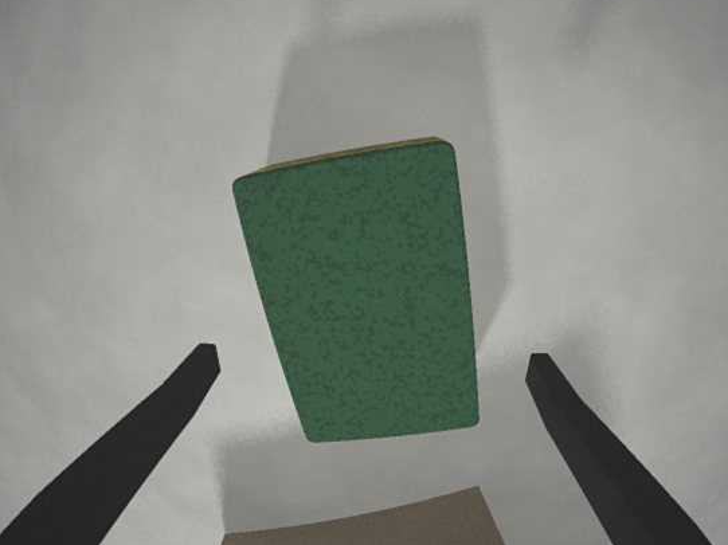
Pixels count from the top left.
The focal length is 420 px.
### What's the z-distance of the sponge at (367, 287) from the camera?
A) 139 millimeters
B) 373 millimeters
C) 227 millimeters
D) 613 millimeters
A)

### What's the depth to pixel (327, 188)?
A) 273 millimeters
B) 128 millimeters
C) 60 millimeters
B)

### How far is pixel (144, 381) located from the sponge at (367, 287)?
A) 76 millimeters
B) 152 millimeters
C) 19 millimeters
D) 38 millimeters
B)

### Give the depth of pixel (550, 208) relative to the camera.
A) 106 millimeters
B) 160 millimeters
B)

